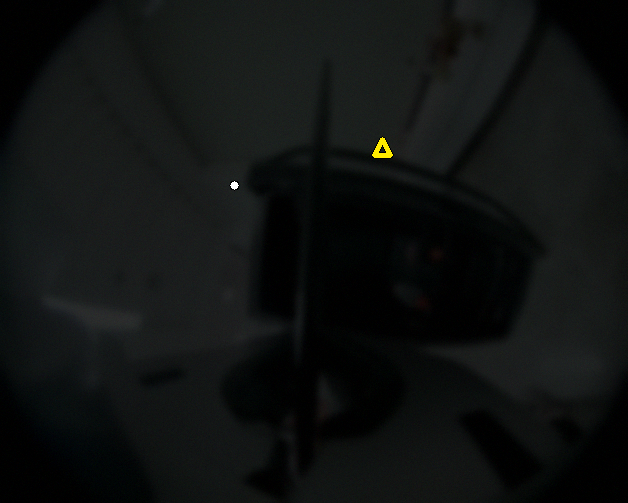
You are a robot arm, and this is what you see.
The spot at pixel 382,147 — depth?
~1.11 m
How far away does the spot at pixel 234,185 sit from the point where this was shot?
~1.64 m
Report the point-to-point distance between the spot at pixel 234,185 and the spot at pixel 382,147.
~1.71 m
